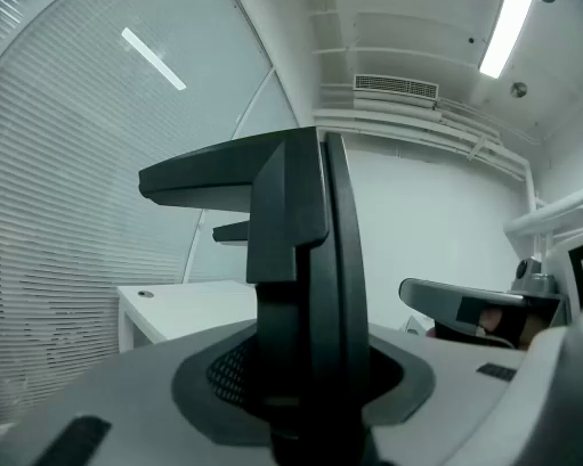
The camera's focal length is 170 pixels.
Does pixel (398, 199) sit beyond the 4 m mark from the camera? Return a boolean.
False
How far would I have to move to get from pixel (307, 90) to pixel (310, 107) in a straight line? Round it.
0.2 m
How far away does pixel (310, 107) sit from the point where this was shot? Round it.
1.7 m
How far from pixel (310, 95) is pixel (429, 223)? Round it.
2.0 m
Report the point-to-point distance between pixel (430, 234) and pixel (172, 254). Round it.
2.3 m
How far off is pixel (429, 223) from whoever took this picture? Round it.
1.6 m
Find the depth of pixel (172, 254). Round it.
0.8 m
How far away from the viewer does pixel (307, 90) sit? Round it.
1.6 m
